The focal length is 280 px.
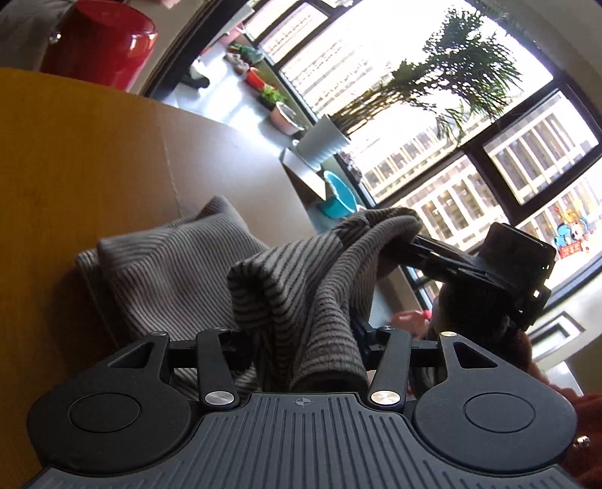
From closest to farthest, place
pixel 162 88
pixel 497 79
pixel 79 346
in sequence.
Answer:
pixel 79 346 < pixel 162 88 < pixel 497 79

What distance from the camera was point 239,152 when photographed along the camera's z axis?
1.391 ft

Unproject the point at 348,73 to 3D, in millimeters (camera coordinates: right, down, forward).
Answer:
(454, -1677, 2289)

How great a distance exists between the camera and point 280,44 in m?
2.690

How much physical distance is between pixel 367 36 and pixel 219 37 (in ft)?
5.079

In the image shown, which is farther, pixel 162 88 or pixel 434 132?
pixel 434 132

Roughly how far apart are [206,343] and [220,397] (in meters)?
0.029

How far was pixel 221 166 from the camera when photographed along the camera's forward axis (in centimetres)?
36.5

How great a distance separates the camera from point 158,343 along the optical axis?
0.085 meters

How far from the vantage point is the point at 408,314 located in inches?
64.75

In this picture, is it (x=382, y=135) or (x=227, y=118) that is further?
(x=382, y=135)

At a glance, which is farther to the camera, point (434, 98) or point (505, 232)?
point (434, 98)

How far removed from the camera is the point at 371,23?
206.2cm

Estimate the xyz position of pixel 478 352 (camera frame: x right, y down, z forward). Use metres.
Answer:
(0.059, 0.034, 0.075)

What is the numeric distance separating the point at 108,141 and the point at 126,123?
0.153 feet

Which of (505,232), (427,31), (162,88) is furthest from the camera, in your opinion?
(427,31)

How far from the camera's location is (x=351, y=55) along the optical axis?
7.346ft

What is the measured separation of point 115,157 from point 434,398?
30.9 centimetres

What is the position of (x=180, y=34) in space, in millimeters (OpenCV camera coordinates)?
(-373, -661, 619)

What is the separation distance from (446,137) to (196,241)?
2.134 metres

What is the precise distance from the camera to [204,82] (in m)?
1.579

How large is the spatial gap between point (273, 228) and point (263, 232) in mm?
26

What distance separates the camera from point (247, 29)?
2.939m
